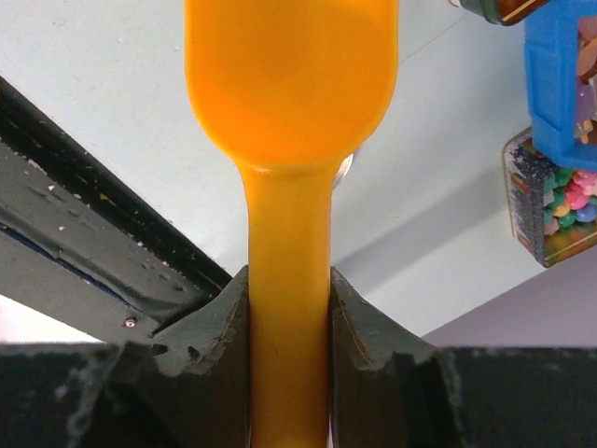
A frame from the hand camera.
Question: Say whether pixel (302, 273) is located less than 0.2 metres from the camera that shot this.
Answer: Yep.

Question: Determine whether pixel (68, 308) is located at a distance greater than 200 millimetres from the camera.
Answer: Yep.

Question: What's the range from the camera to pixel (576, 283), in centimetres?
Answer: 63.0 centimetres.

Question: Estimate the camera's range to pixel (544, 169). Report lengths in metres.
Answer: 0.360 metres.

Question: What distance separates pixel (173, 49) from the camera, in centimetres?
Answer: 25.3 centimetres.

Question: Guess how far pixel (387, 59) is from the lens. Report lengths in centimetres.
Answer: 10.3 centimetres.

